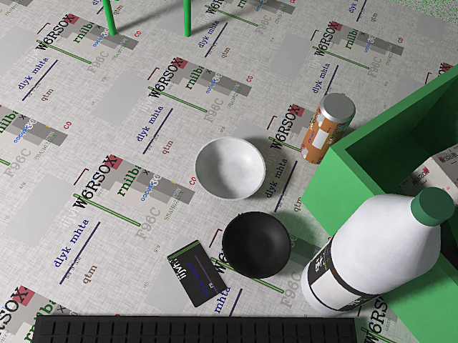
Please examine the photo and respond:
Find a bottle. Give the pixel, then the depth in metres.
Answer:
[377,250], 0.401 metres

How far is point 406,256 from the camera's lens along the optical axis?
389mm

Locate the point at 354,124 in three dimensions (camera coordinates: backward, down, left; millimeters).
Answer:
(-767, -84, -225)

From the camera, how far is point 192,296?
609 mm

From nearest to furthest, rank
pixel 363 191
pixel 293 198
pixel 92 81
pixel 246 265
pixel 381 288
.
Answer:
pixel 381 288 → pixel 363 191 → pixel 246 265 → pixel 293 198 → pixel 92 81

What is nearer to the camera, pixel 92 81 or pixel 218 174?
pixel 218 174

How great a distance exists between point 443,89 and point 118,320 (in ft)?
1.872

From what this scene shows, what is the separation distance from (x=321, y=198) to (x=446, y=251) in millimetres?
196

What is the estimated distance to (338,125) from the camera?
2.012ft

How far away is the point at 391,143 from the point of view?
727mm

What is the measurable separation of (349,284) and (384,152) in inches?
13.36

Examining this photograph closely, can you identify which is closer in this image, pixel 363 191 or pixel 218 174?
pixel 363 191

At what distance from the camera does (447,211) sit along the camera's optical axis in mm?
353

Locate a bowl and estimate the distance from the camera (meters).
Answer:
(256, 245), 0.647 meters

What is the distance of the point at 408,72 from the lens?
83.4 cm

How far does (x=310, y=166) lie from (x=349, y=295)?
10.63 inches

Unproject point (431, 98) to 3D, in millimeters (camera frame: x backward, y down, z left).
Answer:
(-629, -108, -298)

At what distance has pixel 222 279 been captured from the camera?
622mm

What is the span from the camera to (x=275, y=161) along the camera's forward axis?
2.365ft
